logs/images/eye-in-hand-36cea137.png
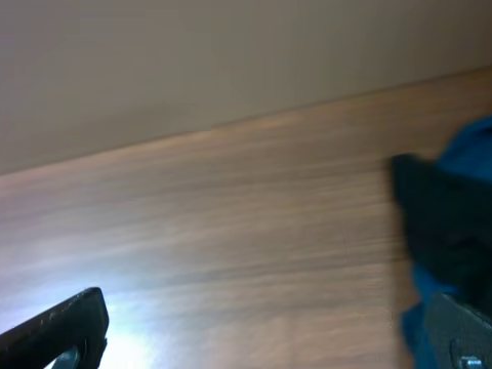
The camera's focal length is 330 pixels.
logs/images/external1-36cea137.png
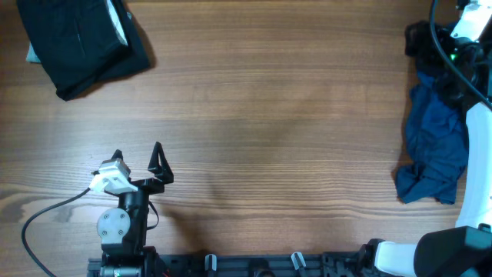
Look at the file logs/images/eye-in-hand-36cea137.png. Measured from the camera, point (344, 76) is 44.4 centimeters away.
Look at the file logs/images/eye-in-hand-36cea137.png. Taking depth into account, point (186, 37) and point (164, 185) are 20.9 centimeters apart.
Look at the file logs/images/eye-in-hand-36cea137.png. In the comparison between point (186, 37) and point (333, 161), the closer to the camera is point (186, 37).
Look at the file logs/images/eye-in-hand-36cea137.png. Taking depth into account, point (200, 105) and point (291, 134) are 13.6 centimeters apart.
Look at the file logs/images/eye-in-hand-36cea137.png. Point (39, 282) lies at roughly 47.1 centimeters from the camera.
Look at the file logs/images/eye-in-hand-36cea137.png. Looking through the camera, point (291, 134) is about 47.9 centimeters away.
